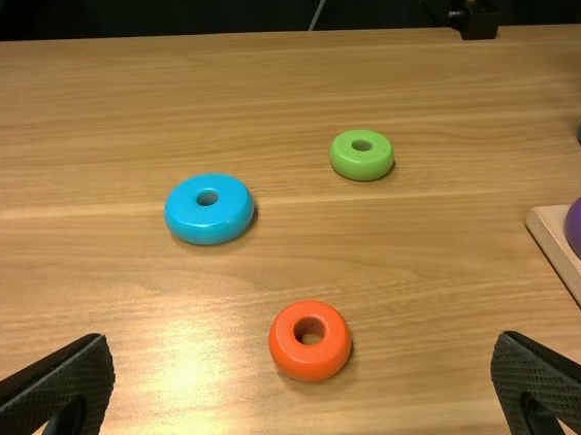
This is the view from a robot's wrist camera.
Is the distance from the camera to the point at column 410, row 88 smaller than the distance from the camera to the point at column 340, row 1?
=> yes
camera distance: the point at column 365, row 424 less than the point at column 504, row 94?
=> yes
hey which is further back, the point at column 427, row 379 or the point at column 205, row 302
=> the point at column 205, row 302
